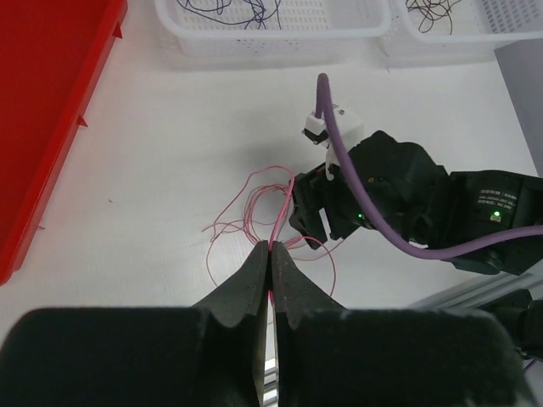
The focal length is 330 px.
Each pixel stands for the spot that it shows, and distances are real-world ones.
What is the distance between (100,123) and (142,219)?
148mm

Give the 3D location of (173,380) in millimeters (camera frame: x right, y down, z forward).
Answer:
(-8, 15, 30)

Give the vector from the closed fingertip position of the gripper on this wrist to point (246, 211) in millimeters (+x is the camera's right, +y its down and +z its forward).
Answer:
(-26, -20, 351)

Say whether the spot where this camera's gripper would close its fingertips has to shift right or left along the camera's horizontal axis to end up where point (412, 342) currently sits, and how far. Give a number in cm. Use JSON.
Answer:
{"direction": "right", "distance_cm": 1.6}

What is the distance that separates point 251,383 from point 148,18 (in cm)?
57.9

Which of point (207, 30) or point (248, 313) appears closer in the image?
point (248, 313)

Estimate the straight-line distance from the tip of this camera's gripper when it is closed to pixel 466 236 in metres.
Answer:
0.199

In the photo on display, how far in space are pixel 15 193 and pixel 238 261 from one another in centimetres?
29.8

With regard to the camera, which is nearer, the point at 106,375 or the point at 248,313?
the point at 106,375

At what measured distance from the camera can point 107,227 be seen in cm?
44.8

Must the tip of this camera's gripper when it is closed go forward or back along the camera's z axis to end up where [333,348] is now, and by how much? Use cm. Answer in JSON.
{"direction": "back", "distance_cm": 11.9}

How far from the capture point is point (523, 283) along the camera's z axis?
24.56 inches

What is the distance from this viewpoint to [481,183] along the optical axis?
26.7 centimetres

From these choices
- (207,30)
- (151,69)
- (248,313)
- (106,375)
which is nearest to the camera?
(106,375)

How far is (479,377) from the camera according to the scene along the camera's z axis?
0.029 m

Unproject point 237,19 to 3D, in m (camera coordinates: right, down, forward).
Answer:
(-0.043, -0.316, 0.533)

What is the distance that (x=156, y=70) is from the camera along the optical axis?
1.631 ft

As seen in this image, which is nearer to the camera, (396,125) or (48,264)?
(48,264)

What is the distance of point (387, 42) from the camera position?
0.599 m

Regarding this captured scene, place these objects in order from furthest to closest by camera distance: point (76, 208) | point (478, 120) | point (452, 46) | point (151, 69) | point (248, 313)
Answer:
point (478, 120)
point (452, 46)
point (151, 69)
point (76, 208)
point (248, 313)

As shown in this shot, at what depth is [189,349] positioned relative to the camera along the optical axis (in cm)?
3.1

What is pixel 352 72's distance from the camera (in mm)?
591

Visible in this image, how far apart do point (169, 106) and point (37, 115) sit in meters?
0.169

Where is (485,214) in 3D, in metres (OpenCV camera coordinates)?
(0.175, 0.001, 0.255)

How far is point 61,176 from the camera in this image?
17.46 inches

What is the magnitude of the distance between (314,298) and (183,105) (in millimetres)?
475

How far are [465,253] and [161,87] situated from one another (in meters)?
0.451
